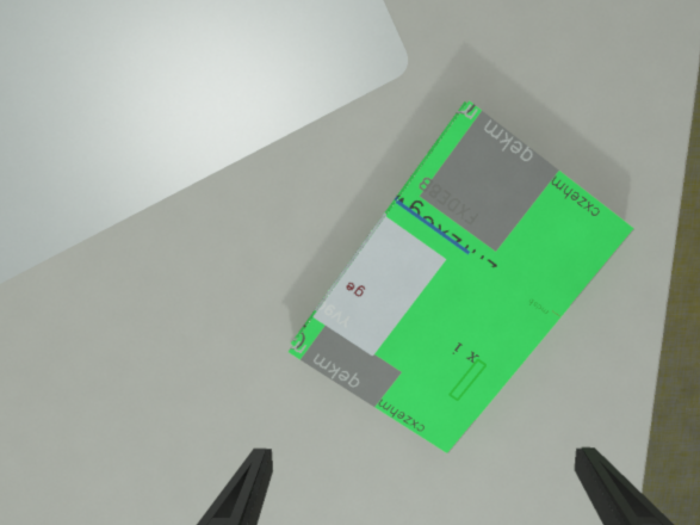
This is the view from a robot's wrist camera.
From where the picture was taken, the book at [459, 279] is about 337 mm away.
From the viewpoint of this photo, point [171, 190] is 342 mm away.
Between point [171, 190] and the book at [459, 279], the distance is 168 mm.
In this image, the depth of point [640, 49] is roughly 321 mm.
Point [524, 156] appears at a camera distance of 321 mm.
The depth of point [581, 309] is 355 mm.
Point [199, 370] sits 367 mm from the camera.
